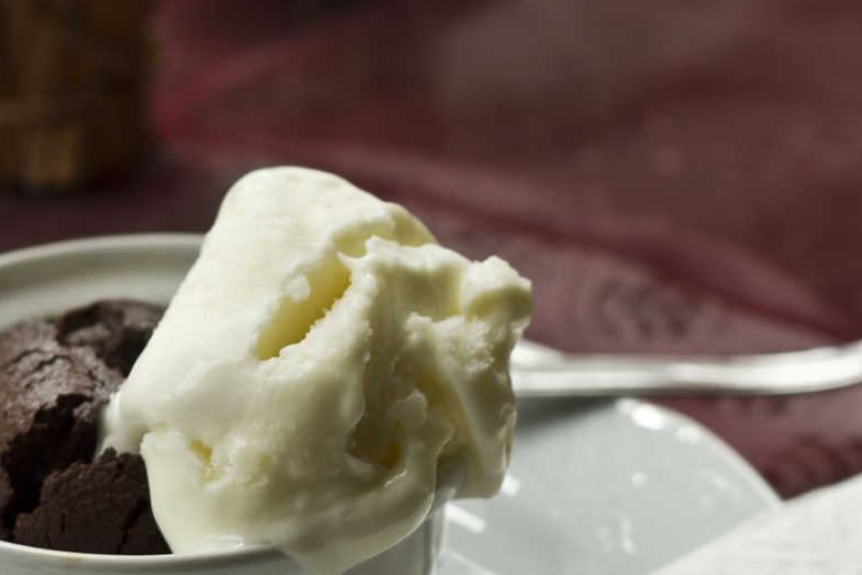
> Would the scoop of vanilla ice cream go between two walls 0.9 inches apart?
No.
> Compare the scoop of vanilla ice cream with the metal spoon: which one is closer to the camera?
Closer: the scoop of vanilla ice cream
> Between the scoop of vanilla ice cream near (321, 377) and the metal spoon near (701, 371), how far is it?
4.7 inches or so.
